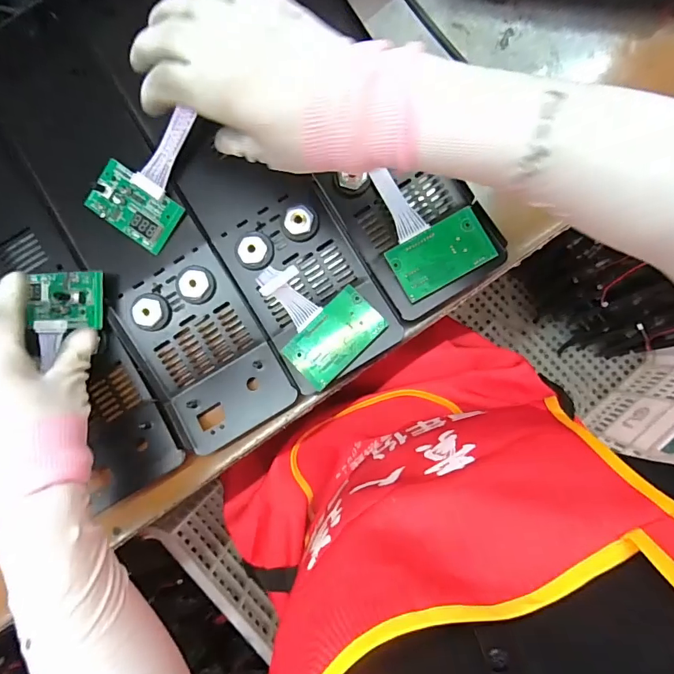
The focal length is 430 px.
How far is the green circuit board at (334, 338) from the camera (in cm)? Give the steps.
Opposite edges: (368, 302), (298, 372)
Actual span ≈ 7.7 cm
Span in the image = sqrt((368 - 298)^2 + (372 - 302)^2) = 99 px
Distance = focal length * actual span / span in the image = 430 * 7.7 / 99 = 33.4 cm
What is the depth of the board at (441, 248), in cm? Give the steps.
Opposite edges: (396, 279), (484, 229)
Actual span ≈ 7.7 cm
Span in the image = sqrt((484 - 396)^2 + (279 - 229)^2) = 101 px
Distance = focal length * actual span / span in the image = 430 * 7.7 / 101 = 32.8 cm
